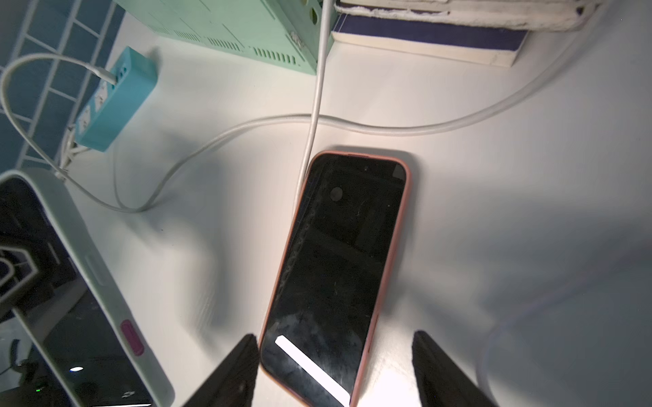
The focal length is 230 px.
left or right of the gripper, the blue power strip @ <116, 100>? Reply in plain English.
To reach the blue power strip @ <116, 100>, the hand has to go left.
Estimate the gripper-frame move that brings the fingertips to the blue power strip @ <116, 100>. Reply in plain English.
In the end effector's frame, the offset from the fingertips to the blue power strip @ <116, 100> is 29.3 centimeters left, 7.2 centimeters up and 27.8 centimeters forward.
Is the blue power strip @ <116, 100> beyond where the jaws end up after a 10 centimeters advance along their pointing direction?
yes
